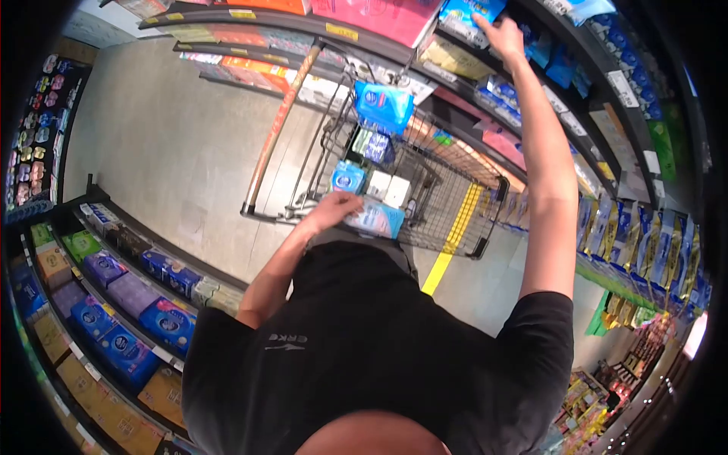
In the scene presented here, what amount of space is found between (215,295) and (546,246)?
4.937ft

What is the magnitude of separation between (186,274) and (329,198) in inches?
51.75

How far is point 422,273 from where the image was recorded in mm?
1497

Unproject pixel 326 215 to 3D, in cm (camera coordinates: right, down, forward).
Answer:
(-7.0, -2.2, 44.6)

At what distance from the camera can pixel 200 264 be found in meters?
1.356

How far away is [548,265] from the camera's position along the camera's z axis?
0.189 m

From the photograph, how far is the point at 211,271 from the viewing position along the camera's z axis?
135.6 centimetres

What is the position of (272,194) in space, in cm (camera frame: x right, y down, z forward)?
(-53.6, -19.0, 130.4)

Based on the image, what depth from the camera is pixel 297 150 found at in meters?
1.262

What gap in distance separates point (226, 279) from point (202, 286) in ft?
0.681

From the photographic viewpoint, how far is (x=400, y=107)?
0.536 m

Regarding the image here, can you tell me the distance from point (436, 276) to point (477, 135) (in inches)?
38.74

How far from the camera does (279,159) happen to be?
1278 mm

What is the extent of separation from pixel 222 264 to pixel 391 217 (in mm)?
1341

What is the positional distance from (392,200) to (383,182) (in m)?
0.059

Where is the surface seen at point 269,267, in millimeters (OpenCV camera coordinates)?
(-172, 75, 402)

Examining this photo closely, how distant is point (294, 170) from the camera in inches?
51.65

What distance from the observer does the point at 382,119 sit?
57.6 cm
